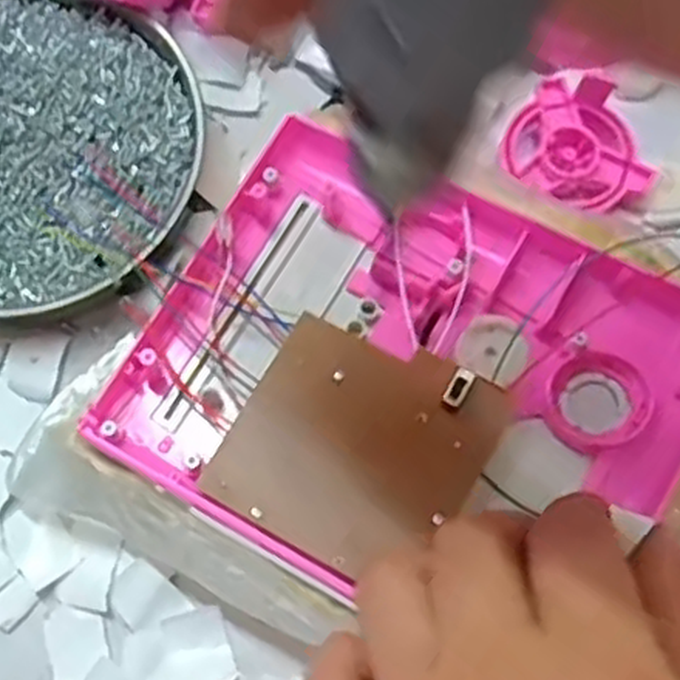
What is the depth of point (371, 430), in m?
0.26
